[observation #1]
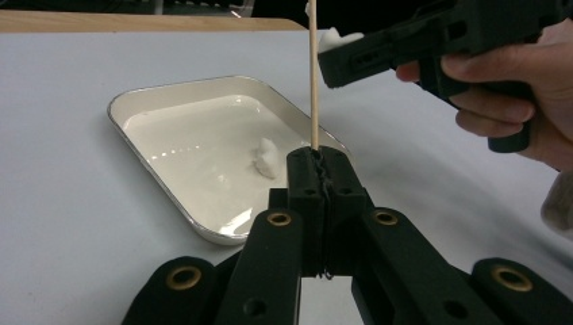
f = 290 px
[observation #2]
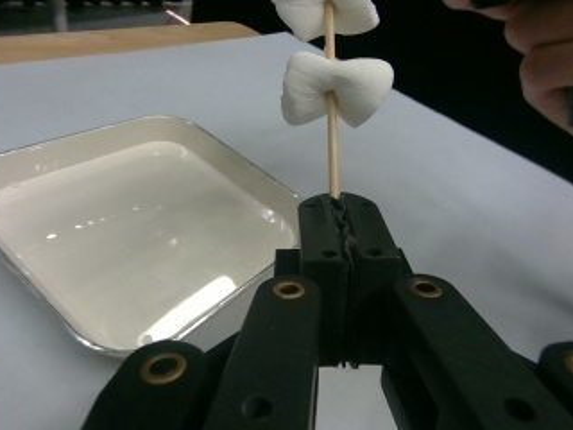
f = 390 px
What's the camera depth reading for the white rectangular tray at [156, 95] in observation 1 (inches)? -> Maybe 9.3 in.
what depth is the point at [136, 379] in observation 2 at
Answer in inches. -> Approximately 2.2 in.
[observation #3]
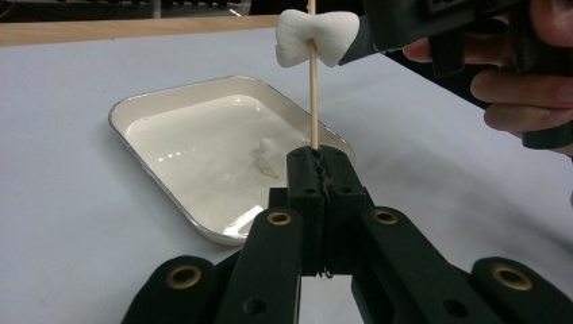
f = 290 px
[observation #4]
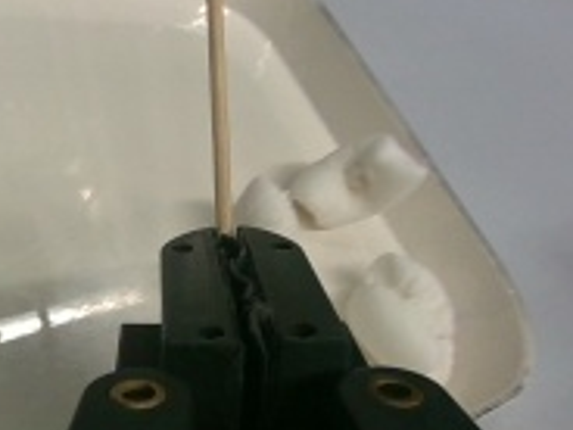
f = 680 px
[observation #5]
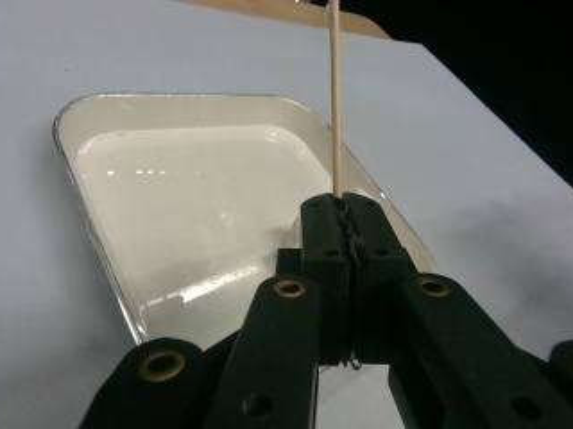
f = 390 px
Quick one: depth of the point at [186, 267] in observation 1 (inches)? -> It's roughly 2.4 in from the lens.
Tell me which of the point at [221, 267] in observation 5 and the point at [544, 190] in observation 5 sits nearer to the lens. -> That would be the point at [221, 267] in observation 5.
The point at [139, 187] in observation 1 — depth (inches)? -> The camera is 7.3 in from the point at [139, 187] in observation 1.
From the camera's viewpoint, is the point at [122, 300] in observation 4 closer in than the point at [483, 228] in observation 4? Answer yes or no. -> yes
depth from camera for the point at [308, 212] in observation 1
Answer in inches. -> Estimated at 3.1 in.
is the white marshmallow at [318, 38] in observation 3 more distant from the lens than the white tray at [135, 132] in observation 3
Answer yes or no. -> no
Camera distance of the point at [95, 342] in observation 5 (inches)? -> Roughly 5.2 in from the viewpoint.
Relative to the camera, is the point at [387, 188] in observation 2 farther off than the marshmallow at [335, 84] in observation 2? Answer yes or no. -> yes
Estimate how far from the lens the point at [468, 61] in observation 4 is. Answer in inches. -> 12.0 in, roughly.
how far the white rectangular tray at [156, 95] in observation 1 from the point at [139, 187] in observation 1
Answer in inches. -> Looks like 3.4 in.
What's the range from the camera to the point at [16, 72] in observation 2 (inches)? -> 12.3 in, roughly.
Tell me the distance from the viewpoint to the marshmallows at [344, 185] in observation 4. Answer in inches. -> I'd say 6.6 in.
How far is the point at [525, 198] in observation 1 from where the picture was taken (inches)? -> 13.0 in from the camera.
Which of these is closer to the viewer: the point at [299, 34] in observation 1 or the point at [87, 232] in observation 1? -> Should be the point at [87, 232] in observation 1.
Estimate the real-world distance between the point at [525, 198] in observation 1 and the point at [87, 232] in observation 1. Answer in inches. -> About 16.4 in.
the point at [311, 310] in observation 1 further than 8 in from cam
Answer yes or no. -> no
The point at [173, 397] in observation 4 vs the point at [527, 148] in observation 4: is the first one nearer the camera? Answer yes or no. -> yes
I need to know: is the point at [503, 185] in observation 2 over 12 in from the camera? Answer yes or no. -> yes
